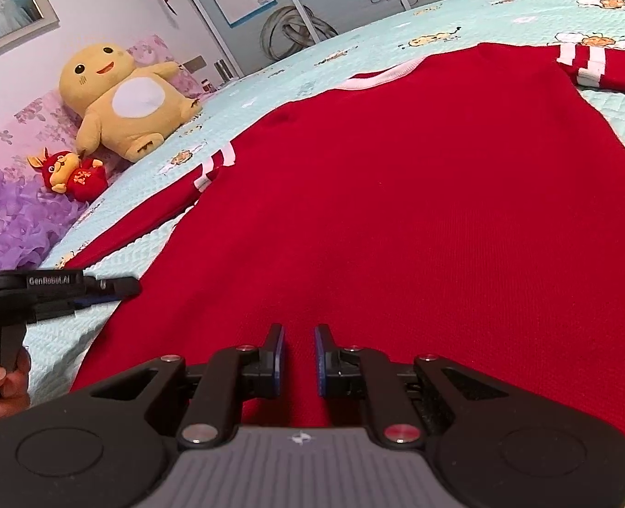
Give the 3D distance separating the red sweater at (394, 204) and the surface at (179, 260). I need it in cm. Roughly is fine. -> 19
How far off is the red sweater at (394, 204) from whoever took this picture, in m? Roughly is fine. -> 0.19
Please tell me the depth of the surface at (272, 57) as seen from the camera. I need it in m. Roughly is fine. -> 2.26
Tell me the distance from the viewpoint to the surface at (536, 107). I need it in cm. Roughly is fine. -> 20
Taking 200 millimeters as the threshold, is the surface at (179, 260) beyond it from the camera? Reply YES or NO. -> YES
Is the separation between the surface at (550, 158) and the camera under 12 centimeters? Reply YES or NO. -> NO
